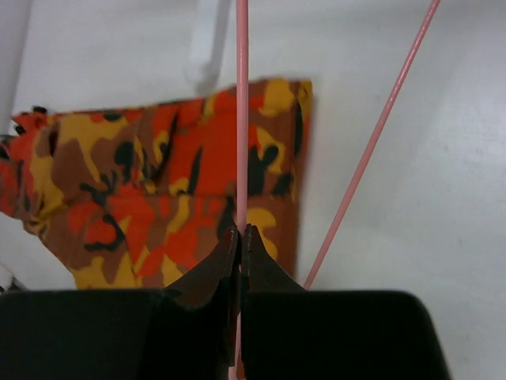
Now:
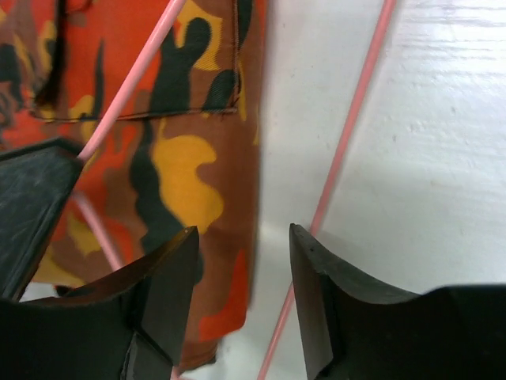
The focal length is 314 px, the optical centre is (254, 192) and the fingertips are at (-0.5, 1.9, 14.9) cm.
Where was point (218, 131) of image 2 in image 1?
[279, 207]
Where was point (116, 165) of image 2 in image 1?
[206, 225]
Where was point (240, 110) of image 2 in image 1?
[292, 196]
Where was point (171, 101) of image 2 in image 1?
[251, 188]
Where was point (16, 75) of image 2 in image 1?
[130, 161]
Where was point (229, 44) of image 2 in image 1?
[289, 159]
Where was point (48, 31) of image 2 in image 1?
[162, 137]
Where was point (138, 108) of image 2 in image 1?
[227, 191]
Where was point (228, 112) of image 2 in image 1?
[285, 196]
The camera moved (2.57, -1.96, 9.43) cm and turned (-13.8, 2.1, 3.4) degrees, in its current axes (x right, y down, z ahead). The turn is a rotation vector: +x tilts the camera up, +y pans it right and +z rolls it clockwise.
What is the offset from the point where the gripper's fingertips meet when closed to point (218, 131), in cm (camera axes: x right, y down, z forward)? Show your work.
Same point in image 1: (279, 207)
Lens distortion: small
Corrected for the turn = (279, 207) rotated by (13.8, -2.1, -3.4) degrees = (266, 129)
Parallax in x = 266 − 218 = 48 px
Pixels from centre = 266 − 254 = 12 px
Depth = (focal length × move right − pixels from centre × move ahead) / parallax = (314 × 2.57 − 12 × 9.43) / 48 = (806.98 − 113.16) / 48 = 693.82 / 48 = 14.5 cm
Right of the camera = (x − centre x) × depth / focal length = (218 − 254) × 14.5 / 314 = -1.7 cm
Down from the camera = (y − centre y) × depth / focal length = (131 − 192) × 14.5 / 314 = -2.8 cm
From the fingertips = (right, down, depth) − fingertips = (-1.7, -2.8, 14.5) − (-0.5, 1.9, 14.9) = (-1.2, -4.7, -0.4) cm
Would the fingertips close on that exact spot? no
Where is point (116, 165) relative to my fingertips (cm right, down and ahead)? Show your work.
Same point in image 1: (206, 225)
Lens distortion: small
Corrected for the turn = (206, 225) rotated by (13.8, -2.1, -3.4) degrees = (194, 152)
Parallax in x = 194 − 116 = 78 px
Pixels from centre = 194 − 254 = -60 px
Depth = (focal length × move right − pixels from centre × move ahead) / parallax = (314 × 2.57 − (-60) × 9.43) / 78 = (806.98 − (-565.8)) / 78 = 1372.78 / 78 = 17.6 cm
Right of the camera = (x − centre x) × depth / focal length = (116 − 254) × 17.6 / 314 = -7.7 cm
Down from the camera = (y − centre y) × depth / focal length = (165 − 192) × 17.6 / 314 = -1.5 cm
From the fingertips = (right, down, depth) − fingertips = (-7.7, -1.5, 17.6) − (-0.5, 1.9, 14.9) = (-7.2, -3.4, 2.7) cm
Would the fingertips close on that exact spot? no
